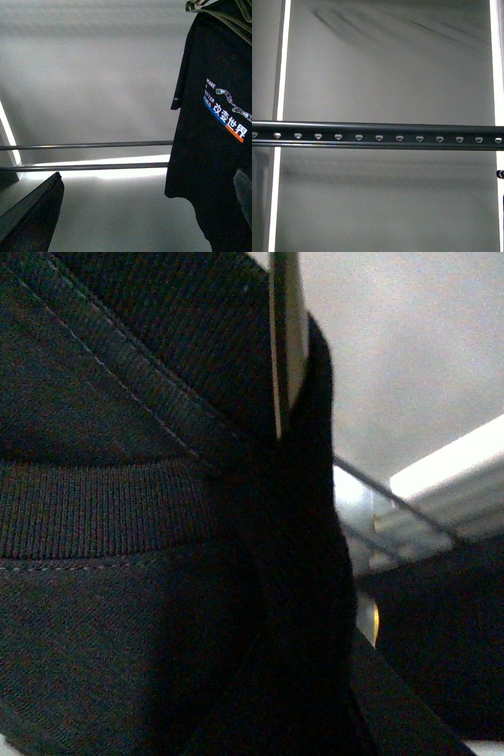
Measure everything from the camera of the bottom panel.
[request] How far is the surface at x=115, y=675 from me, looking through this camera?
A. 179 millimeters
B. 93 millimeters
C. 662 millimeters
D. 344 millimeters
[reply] B
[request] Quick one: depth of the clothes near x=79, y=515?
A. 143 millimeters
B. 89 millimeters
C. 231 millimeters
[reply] B
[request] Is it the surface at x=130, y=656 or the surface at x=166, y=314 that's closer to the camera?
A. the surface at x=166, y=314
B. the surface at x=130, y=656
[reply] A
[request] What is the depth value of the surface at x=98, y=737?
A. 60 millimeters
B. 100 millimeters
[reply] B
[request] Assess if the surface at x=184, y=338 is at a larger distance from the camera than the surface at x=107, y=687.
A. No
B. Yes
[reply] A
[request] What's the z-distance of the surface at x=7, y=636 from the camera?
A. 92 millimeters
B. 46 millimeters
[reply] A
